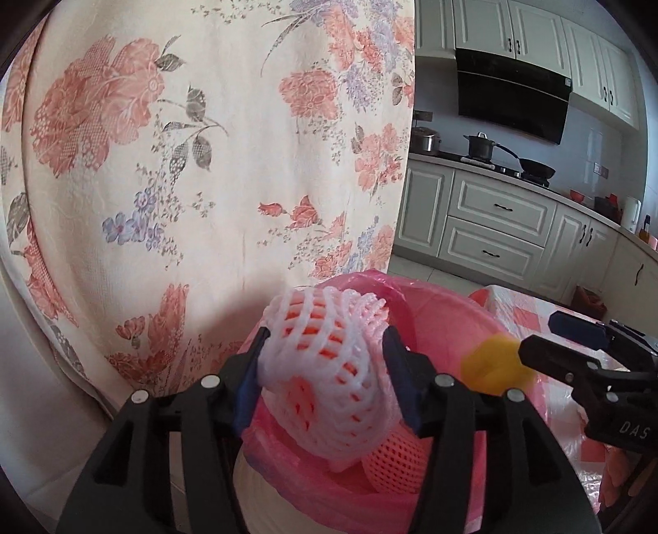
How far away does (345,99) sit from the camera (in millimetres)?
296

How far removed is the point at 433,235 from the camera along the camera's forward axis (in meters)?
1.663

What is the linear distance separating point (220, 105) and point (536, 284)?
190.9cm

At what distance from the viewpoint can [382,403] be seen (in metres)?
0.102

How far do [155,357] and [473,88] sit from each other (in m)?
2.186

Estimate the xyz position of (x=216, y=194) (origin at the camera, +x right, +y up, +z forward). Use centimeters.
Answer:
(-10.2, 7.1, 21.2)

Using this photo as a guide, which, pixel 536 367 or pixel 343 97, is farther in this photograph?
pixel 343 97

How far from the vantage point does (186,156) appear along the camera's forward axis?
0.556 feet

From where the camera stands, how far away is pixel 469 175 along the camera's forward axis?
136.2 centimetres

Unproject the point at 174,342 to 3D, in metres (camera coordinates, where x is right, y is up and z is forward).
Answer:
(-0.129, -0.061, 0.179)

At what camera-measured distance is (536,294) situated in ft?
4.323

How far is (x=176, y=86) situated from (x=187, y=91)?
1.3 centimetres

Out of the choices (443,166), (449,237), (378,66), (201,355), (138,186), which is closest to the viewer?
(138,186)

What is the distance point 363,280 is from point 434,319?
9.1 cm

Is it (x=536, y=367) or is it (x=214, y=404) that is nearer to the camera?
(x=214, y=404)

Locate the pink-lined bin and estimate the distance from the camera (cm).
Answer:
(444,304), 25.1 cm

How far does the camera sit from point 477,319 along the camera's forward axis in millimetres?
223

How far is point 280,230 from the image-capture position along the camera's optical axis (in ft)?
0.991
